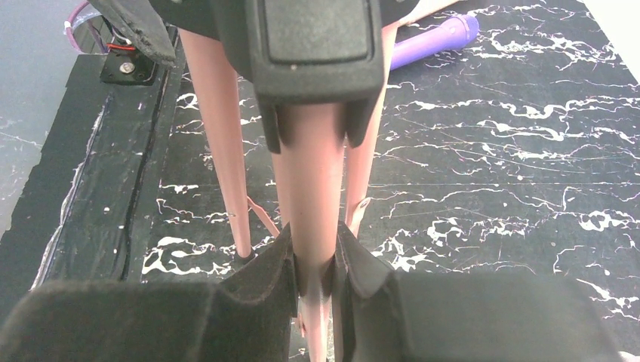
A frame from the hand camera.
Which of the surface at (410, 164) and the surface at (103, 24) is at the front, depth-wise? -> Between the surface at (103, 24) and the surface at (410, 164), the nearer to the camera turns out to be the surface at (410, 164).
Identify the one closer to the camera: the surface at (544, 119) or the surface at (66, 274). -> Comparing the surface at (544, 119) with the surface at (66, 274), the nearer to the camera is the surface at (66, 274).
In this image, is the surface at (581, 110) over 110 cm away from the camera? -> no
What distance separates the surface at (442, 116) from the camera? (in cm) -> From the viewpoint of this photo, the surface at (442, 116) is 45.5 cm away.
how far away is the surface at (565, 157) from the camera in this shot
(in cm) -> In camera coordinates, the surface at (565, 157) has a depth of 43.5 cm.
